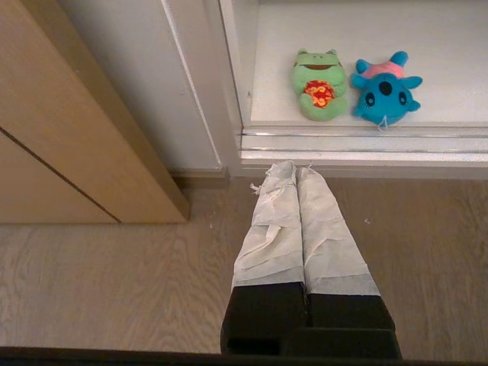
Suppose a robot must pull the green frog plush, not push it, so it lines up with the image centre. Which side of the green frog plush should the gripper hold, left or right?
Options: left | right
left
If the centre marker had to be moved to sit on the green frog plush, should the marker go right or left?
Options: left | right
right
